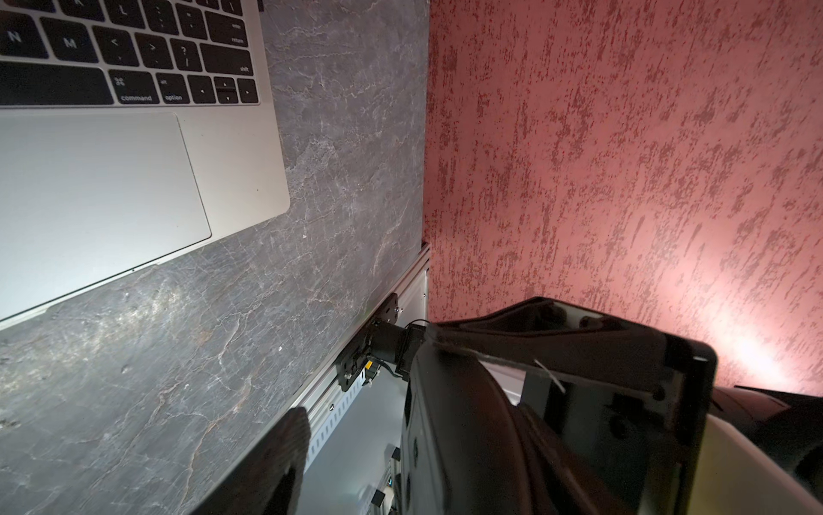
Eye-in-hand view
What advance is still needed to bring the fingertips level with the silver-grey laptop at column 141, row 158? 12.6 cm
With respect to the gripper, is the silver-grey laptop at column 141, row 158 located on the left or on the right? left
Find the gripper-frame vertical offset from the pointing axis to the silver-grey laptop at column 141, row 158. up 5.7 cm
